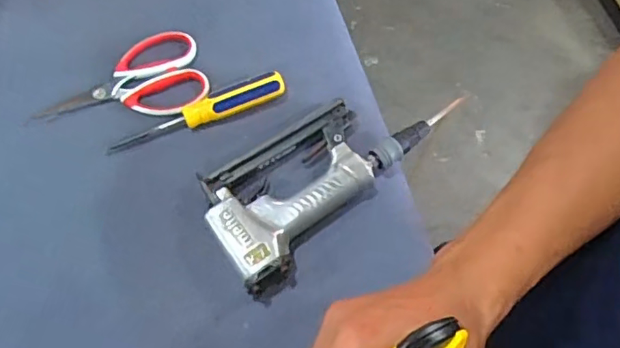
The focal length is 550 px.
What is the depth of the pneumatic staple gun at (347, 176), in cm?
57.3
